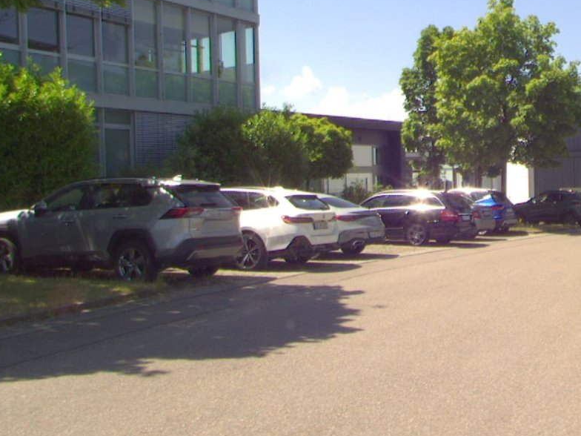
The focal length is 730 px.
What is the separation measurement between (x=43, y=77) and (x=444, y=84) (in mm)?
15151

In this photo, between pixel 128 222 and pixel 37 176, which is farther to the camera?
pixel 37 176

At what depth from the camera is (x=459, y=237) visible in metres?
19.3

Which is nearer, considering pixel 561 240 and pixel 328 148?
pixel 561 240

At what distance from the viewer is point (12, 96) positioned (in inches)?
655

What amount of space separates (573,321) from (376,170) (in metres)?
43.6

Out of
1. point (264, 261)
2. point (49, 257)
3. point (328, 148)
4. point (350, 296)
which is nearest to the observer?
point (350, 296)

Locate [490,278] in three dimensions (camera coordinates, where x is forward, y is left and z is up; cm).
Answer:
(1310, -368, -109)

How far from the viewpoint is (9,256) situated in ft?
43.3

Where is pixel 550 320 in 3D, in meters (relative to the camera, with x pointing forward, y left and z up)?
(8.81, -3.27, -1.26)

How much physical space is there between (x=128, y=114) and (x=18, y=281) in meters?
13.4

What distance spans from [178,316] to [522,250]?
12.6 meters

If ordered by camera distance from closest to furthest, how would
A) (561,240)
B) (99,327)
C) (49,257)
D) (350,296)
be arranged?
1. (99,327)
2. (350,296)
3. (49,257)
4. (561,240)

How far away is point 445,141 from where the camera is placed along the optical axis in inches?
1071

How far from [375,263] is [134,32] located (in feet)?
42.6

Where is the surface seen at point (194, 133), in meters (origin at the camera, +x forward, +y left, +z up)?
(23.42, 2.85, 2.53)

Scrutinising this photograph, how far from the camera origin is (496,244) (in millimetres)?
21247

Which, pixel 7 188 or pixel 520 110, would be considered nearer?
pixel 7 188

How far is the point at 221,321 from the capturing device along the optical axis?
910 centimetres

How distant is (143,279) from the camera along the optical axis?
11.5 m

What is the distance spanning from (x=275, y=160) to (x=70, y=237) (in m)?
11.4

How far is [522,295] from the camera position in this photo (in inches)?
433

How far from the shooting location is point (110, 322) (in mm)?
9054
